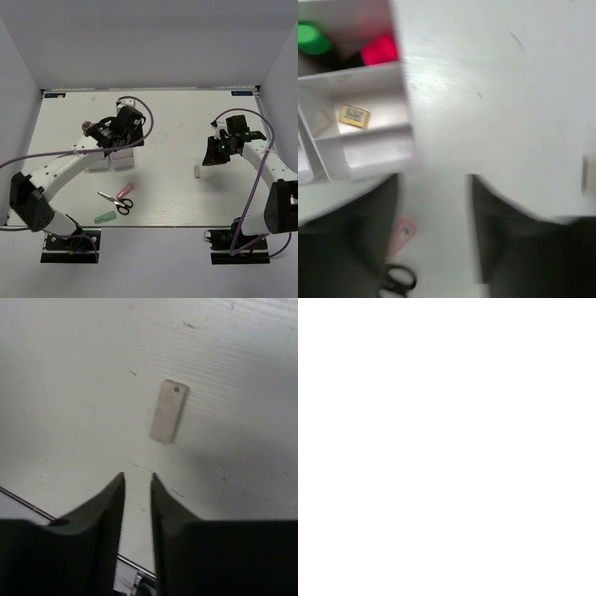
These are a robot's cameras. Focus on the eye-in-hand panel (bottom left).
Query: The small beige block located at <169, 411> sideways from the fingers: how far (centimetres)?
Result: right 2.4 centimetres
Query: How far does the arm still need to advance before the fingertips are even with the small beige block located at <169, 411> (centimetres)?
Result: 7.4 centimetres
